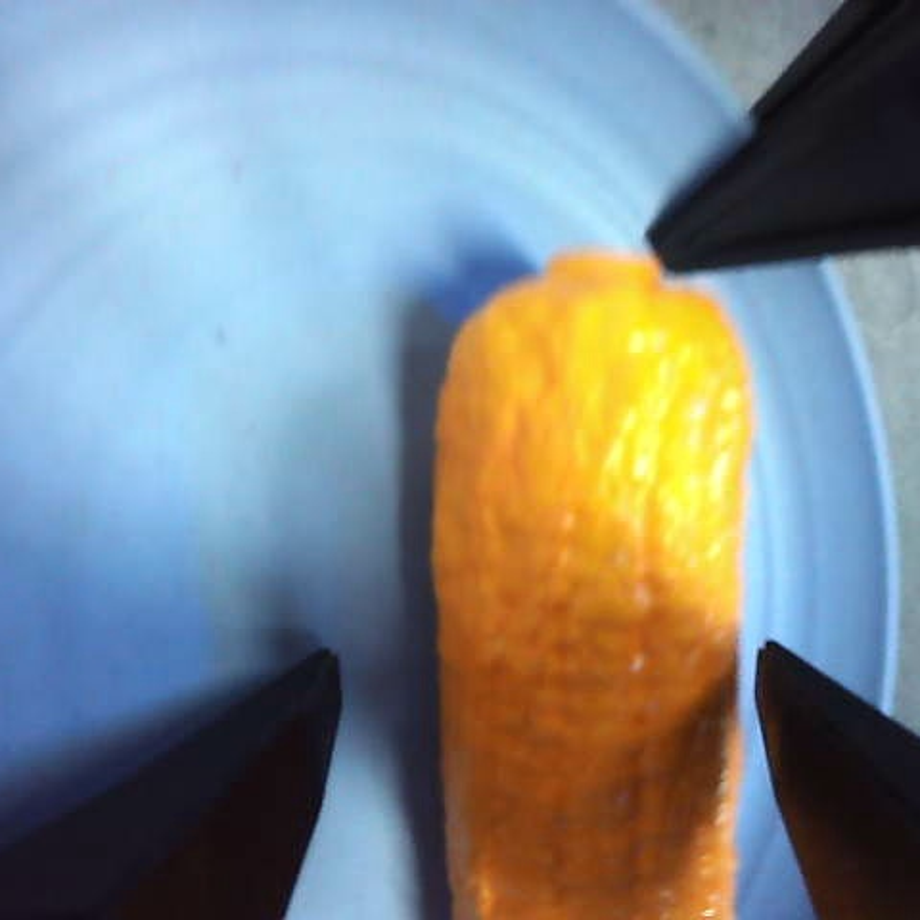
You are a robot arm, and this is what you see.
For the TCP to aim directly at the corn, the required in-plane correction is 0.003 meters to the right and 0.014 meters up.
